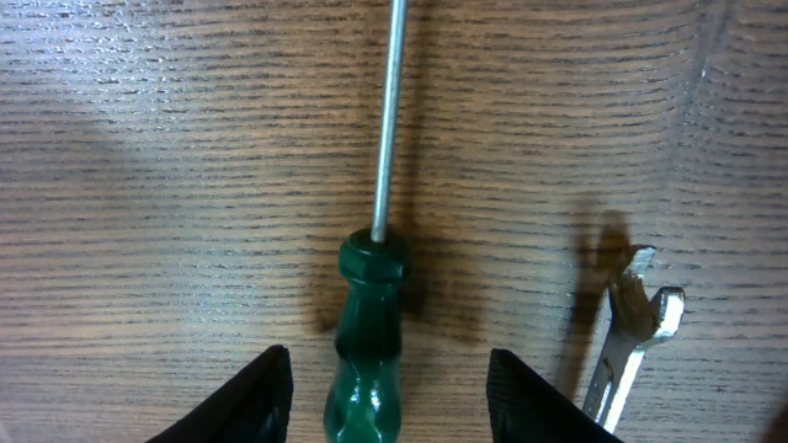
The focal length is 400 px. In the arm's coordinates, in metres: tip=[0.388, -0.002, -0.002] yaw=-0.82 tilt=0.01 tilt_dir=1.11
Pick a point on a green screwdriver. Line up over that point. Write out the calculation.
Green screwdriver: pixel (368, 351)
Going straight down, the gripper lands at: (389, 366)
Gap right in the image ≈ -0.005 m
Gap up in the image ≈ 0.010 m
Image right, in the arm's axes = (cos(yaw), sin(yaw)) = (cos(-0.82), sin(-0.82)) = (0.682, -0.731)
Image up, in the arm's axes = (-sin(yaw), cos(yaw)) = (0.731, 0.682)
Move = gap right × image right + gap up × image up = -0.005 × (0.682, -0.731) + 0.010 × (0.731, 0.682) = (0.004, 0.010) m
Target = tip + move = (0.388, -0.002) + (0.004, 0.010) = (0.392, 0.008) m
Length of the move = √(0.004² + 0.010²) = 0.011 m
Lined up before moving (within 0.02 m)? 0.011 < 0.02, so yes
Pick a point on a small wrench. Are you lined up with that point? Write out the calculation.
Small wrench: pixel (631, 331)
Going straight down, the gripper lands at: (389, 366)
Gap right in the image ≈ 0.052 m
Gap up in the image ≈ 0.015 m
Image right, in the arm's axes = (cos(yaw), sin(yaw)) = (cos(-0.82), sin(-0.82)) = (0.682, -0.731)
Image up, in the arm's axes = (-sin(yaw), cos(yaw)) = (0.731, 0.682)
Move = gap right × image right + gap up × image up = 0.052 × (0.682, -0.731) + 0.015 × (0.731, 0.682) = (0.046, -0.028) m
Target = tip + move = (0.388, -0.002) + (0.046, -0.028) = (0.434, -0.030) m
Length of the move = √(0.046² + (-0.028)²) = 0.054 m
Lined up (within 0.02 m)? 0.054 ≥ 0.02, so no
